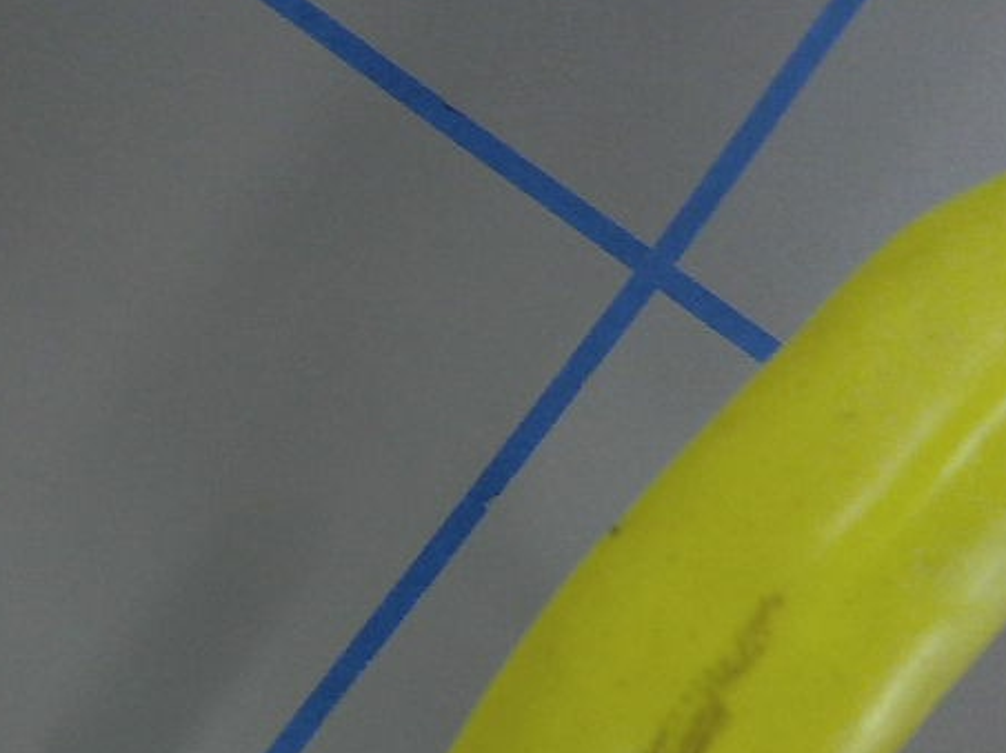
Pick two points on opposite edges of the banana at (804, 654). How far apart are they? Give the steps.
Real size ≈ 3.6 cm
Endpoints: (627, 515), (908, 736)
Size in the image = √((908 − 627)² + (736 − 515)²) = 357 px
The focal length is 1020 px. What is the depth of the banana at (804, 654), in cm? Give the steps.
Depth = focal length × real size / size in the image = 1020 × 3.6 / 357 = 10.3 cm
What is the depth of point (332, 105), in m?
0.380
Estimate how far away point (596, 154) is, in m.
0.370
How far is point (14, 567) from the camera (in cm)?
39.0
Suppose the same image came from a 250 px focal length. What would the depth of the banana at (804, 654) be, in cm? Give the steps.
Depth = focal length × real size / size in the image = 250 × 3.6 / 357 = 2.5 cm
